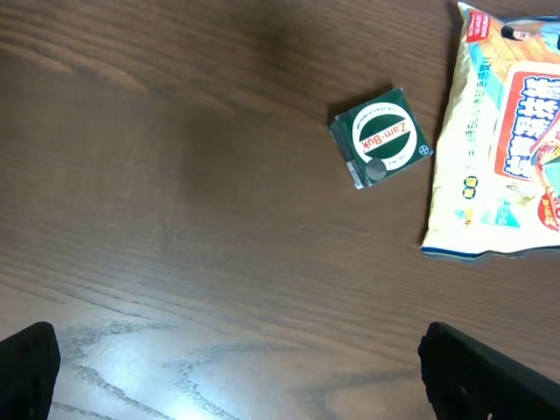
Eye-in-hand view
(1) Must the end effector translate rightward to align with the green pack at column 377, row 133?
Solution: yes
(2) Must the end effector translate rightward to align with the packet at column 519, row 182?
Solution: yes
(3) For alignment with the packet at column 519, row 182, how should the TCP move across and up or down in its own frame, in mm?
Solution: Shift 224 mm to the right and 38 mm down.
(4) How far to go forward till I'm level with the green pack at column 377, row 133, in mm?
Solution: Approximately 230 mm.
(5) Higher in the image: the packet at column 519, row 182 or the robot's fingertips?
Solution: In the image, the packet at column 519, row 182 appears higher than the robot's fingertips.
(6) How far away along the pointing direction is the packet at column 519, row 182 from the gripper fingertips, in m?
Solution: Looks like 0.206 m.
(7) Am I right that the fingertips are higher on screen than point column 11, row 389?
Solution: Yes.
